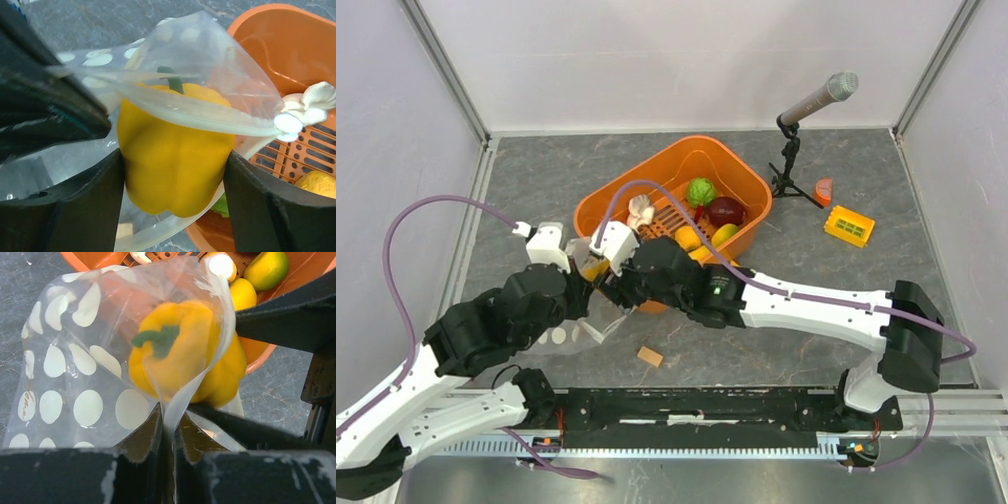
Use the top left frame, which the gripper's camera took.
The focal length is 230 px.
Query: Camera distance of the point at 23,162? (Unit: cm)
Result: 34.2 cm
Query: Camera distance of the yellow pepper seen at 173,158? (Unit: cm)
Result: 11.1 cm
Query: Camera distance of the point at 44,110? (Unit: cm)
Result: 9.1 cm
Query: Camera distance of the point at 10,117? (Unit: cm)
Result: 8.8 cm
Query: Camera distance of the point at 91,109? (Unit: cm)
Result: 10.7 cm
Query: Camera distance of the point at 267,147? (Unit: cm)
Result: 36.3 cm
